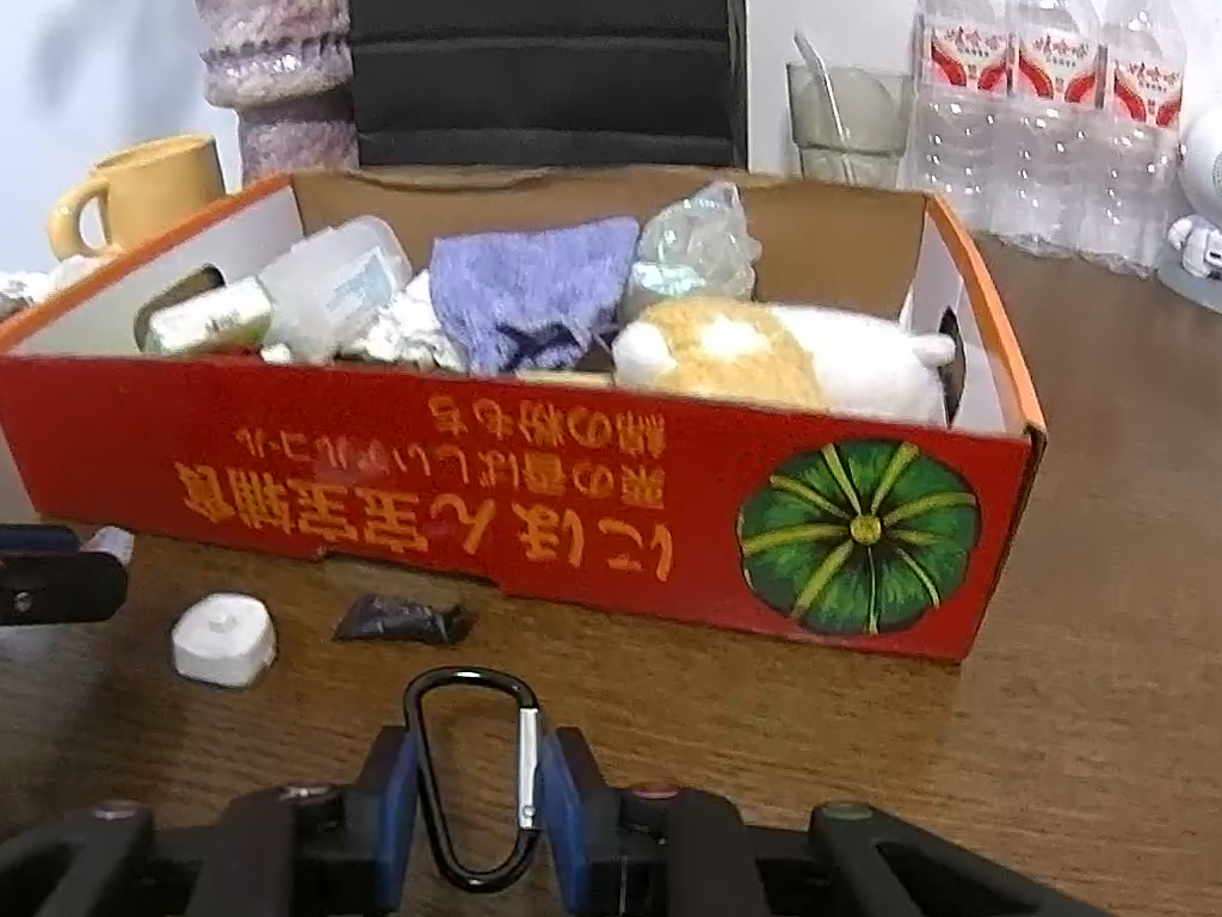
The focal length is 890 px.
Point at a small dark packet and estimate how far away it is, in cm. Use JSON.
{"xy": [388, 619], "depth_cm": 24.4}
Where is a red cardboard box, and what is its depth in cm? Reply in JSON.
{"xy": [851, 533], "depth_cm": 20.0}
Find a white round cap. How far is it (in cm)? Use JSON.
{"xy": [222, 640], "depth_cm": 23.5}
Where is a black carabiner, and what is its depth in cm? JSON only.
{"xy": [480, 882], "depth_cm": 17.2}
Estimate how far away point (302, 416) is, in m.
0.238
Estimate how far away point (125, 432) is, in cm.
26.8
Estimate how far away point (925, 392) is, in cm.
26.9
